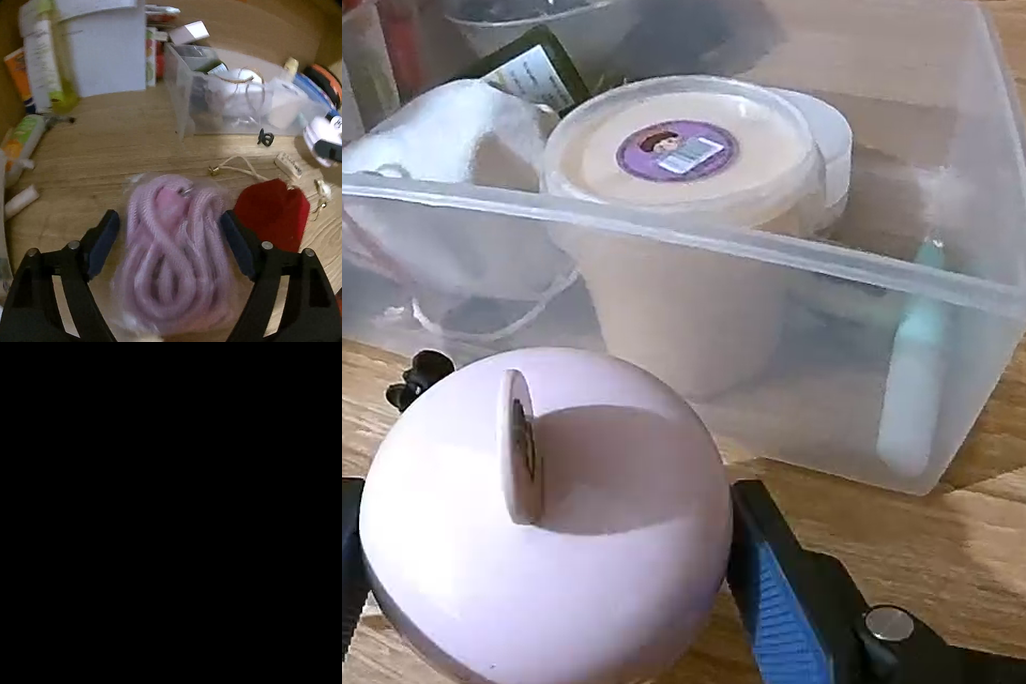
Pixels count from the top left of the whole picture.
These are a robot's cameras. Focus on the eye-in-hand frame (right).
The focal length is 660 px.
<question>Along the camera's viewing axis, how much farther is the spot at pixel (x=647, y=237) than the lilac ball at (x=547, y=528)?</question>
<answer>Approximately 3.5 cm.</answer>
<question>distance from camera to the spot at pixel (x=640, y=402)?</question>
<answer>The spot at pixel (x=640, y=402) sits about 10.2 cm away.</answer>
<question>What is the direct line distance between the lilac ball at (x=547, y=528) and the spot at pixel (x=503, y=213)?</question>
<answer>About 7.0 cm, straight-line.</answer>
